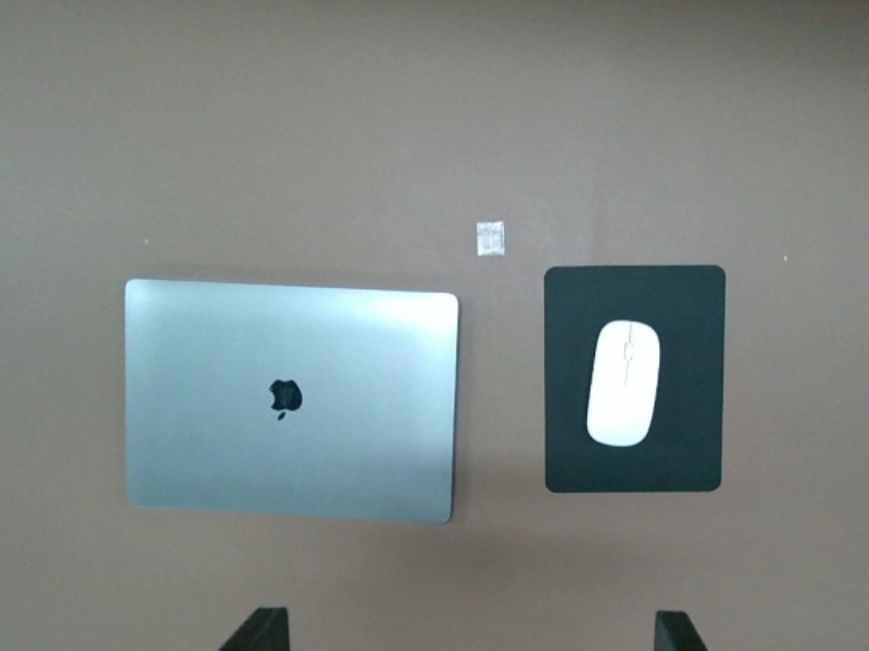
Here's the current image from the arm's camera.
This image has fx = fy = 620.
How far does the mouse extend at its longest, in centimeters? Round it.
11
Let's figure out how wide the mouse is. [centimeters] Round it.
6
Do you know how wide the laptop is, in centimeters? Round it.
21
